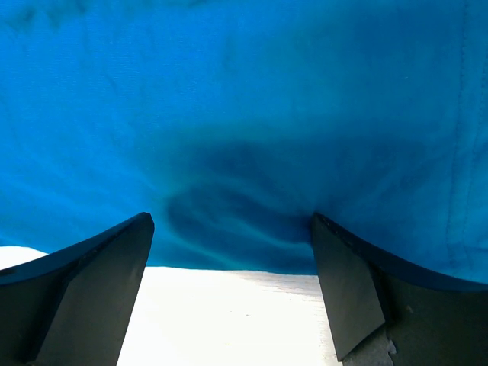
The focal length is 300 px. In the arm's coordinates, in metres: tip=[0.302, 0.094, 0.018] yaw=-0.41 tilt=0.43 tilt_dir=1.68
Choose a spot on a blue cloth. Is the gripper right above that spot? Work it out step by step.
Blue cloth: pixel (231, 118)
Where the gripper would land: (236, 211)
Gap right in the picture ≈ -0.001 m
Gap up in the picture ≈ 0.050 m
Picture right, in the arm's axes = (cos(yaw), sin(yaw)) = (cos(-0.41), sin(-0.41)) = (0.917, -0.399)
Picture up, in the arm's axes = (-sin(yaw), cos(yaw)) = (0.399, 0.917)
Move = gap right × picture right + gap up × picture up = -0.001 × (0.917, -0.399) + 0.050 × (0.399, 0.917) = (0.019, 0.046) m
Goal = tip + move = (0.302, 0.094) + (0.019, 0.046) = (0.321, 0.140) m
Length of the move = √(0.019² + 0.046²) = 0.050 m
Lined up (within 0.02 m)? 0.050 ≥ 0.02, so no
